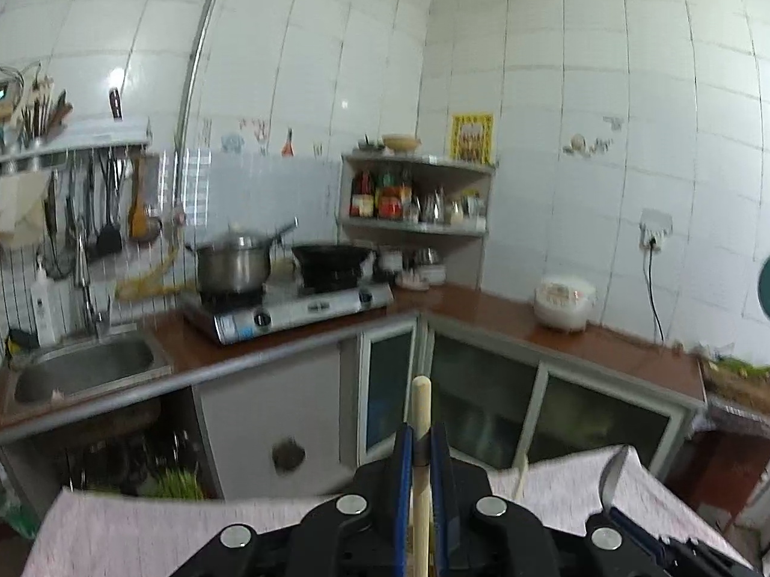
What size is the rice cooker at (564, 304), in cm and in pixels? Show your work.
Real span ≈ 21.1 cm
Edge pixels: (562, 330), (568, 276)
Span in the image = √((568 − 562)² + (330 − 276)²) = 54 px
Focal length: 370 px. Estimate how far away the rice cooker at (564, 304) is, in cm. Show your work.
Distance = focal length × real span ÷ span in the image = 370 × 21.1 ÷ 54 = 144.6 cm
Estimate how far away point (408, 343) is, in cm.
149.5
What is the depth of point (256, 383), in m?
1.03
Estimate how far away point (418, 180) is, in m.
1.85
